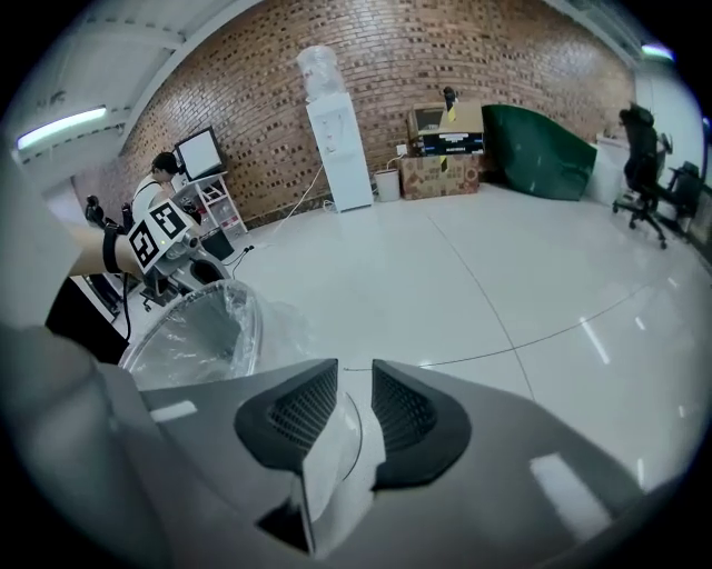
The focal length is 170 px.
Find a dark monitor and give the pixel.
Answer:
(201,153)

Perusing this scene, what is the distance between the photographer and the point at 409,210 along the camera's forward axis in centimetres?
103.4

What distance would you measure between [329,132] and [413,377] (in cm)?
138.4

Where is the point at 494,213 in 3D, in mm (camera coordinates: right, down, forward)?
(800, -372, 774)

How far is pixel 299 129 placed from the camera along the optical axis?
1.214m

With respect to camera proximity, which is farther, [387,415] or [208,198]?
[208,198]

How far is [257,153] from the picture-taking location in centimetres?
134.2

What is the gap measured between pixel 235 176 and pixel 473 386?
2330 millimetres

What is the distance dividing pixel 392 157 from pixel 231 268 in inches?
64.74

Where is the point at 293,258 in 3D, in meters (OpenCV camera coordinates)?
(-0.341, -0.106, 0.871)

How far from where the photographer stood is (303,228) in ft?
4.129

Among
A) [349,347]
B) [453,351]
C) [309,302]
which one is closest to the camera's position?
[453,351]

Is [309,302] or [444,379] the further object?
[309,302]

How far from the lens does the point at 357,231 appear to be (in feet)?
3.078

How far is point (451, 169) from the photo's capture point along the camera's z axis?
40.44 inches

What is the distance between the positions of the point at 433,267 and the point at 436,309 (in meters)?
0.188

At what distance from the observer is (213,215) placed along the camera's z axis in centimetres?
133.9

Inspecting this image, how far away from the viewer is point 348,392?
316 millimetres
